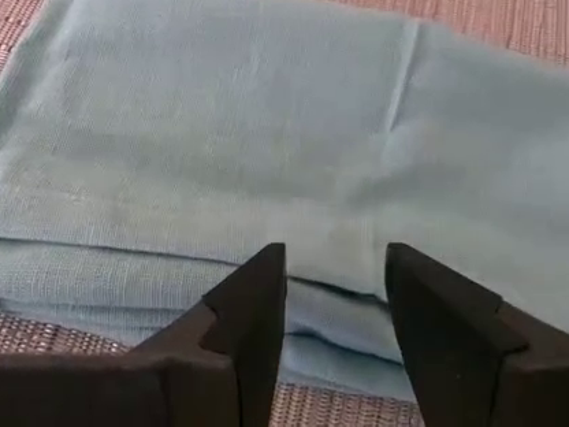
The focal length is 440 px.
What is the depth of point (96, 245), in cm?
12.3
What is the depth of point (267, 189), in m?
0.15
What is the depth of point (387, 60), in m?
0.15
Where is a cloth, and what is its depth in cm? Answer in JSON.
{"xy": [218, 118], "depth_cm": 15.0}
